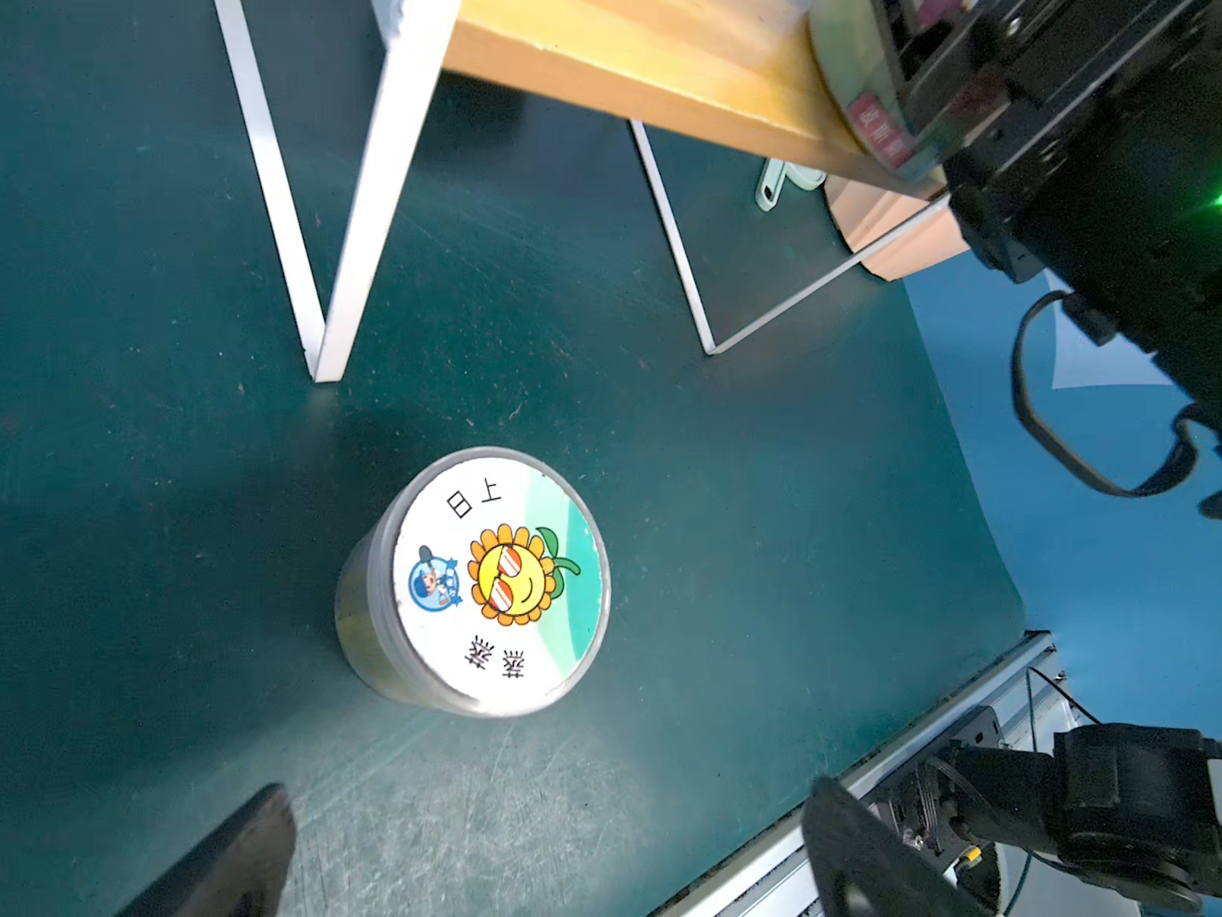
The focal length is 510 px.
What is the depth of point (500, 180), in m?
0.31
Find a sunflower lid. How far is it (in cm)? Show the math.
Position in the image: (500, 578)
Edge pixels: (445, 470), (557, 695)
Apparent size = √((557 − 445)² + (695 − 470)²) = 251 px
True size ≈ 7.5 cm
Depth = focal length × true size ÷ apparent size = 510 × 7.5 ÷ 251 = 15.2 cm
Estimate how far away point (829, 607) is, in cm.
37.9
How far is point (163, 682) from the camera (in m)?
0.18
